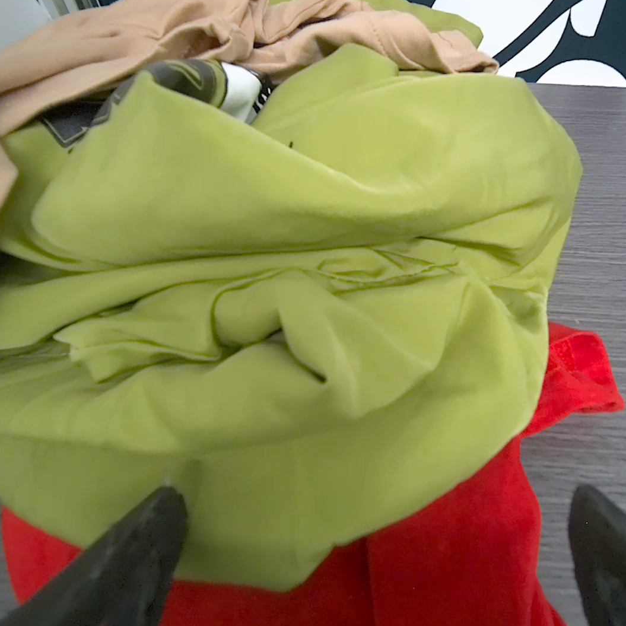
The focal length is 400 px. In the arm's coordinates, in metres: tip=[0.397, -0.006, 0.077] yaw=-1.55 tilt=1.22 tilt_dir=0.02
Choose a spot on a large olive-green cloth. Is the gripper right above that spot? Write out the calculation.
Large olive-green cloth: at (279, 203)
Going straight down, the gripper lands at: (362, 557)
Error right in the picture ≈ -0.024 m
Error up in the picture ≈ 0.063 m
Picture right, in the arm's axes = (cos(yaw), sin(yaw)) = (cos(-1.55), sin(-1.55)) = (0.021, -1.000)
Picture up, in the arm's axes = (-sin(yaw), cos(yaw)) = (1.000, 0.021)
Move = error right * picture right + error up * picture up = -0.024 * (0.021, -1.000) + 0.063 * (1.000, 0.021) = (0.062, 0.025) m
New position = tip + move = (0.397, -0.006) + (0.062, 0.025) = (0.459, 0.019) m
Length of the move = sqrt(0.062^2 + 0.025^2) = 0.067 m
Lined up (within 0.02 m)? 0.067 >= 0.02, so no
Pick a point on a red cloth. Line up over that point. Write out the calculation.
Red cloth: at (453, 561)
Going straight down, the gripper lands at: (362, 557)
Error right in the picture ≈ 0.028 m
Error up in the picture ≈ -0.002 m
Picture right, in the arm's axes = (cos(yaw), sin(yaw)) = (cos(-1.55), sin(-1.55)) = (0.021, -1.000)
Picture up, in the arm's axes = (-sin(yaw), cos(yaw)) = (1.000, 0.021)
Move = error right * picture right + error up * picture up = 0.028 * (0.021, -1.000) + (-0.002) * (1.000, 0.021) = (-0.001, -0.028) m
New position = tip + move = (0.397, -0.006) + (-0.001, -0.028) = (0.396, -0.034) m
Length of the move = sqrt((-0.001)^2 + (-0.028)^2) = 0.028 m
Lined up before the move (within 0.02 m)? 0.028 >= 0.02, so no
